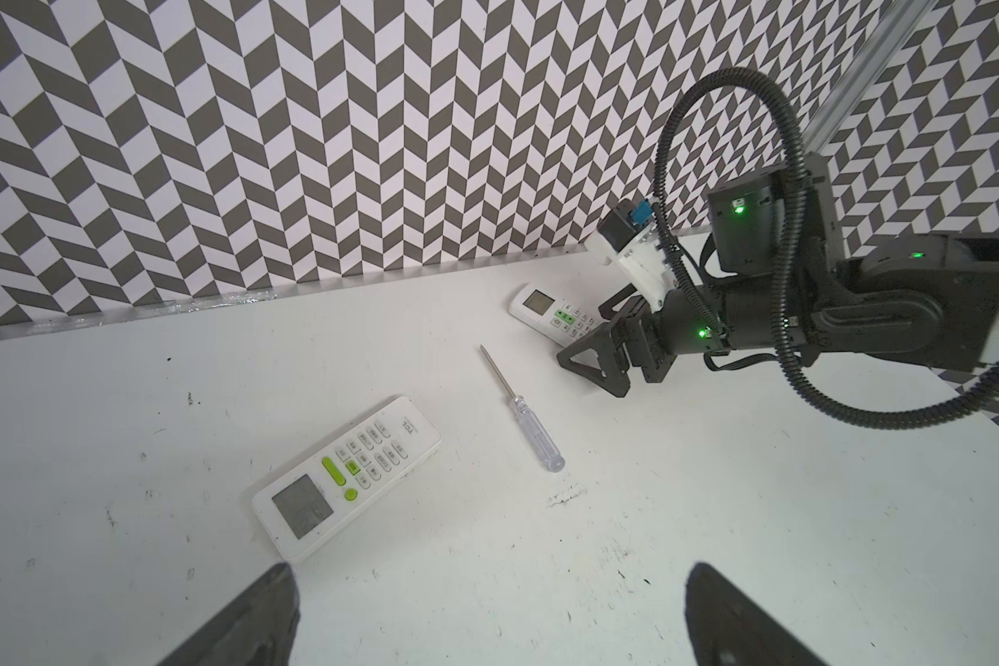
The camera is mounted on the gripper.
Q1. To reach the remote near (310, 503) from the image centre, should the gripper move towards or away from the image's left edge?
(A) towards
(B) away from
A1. (A)

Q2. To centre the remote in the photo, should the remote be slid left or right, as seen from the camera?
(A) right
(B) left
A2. (A)

